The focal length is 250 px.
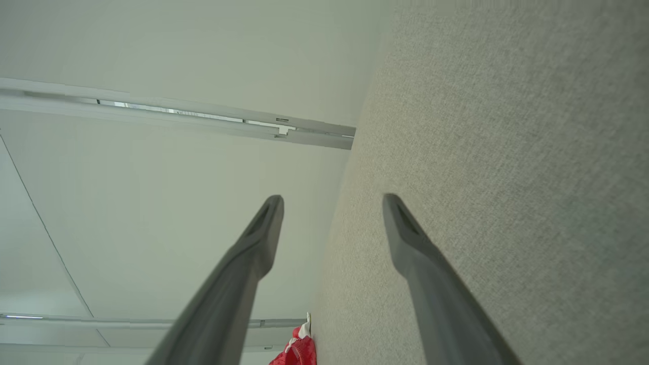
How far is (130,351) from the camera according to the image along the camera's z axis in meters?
1.082

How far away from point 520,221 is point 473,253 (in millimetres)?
37

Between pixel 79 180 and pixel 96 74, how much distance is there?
320 millimetres

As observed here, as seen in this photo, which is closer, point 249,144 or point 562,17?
point 562,17

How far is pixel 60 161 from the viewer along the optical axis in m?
0.658

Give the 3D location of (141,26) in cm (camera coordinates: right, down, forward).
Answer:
(-41.7, -35.6, 54.6)

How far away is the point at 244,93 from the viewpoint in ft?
2.144

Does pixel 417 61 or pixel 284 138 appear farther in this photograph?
pixel 284 138

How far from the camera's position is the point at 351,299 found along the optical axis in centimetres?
32.6

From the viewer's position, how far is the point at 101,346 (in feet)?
3.490

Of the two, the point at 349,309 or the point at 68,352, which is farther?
the point at 68,352

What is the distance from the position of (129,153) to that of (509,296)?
33.94 inches

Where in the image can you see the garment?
(299, 353)

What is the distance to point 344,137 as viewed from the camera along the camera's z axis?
752 millimetres

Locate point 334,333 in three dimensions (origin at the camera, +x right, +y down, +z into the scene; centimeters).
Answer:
(1.6, 23.7, 38.4)

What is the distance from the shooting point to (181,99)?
0.644 m

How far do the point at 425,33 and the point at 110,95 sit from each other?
29.28 inches

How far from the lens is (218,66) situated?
0.613m
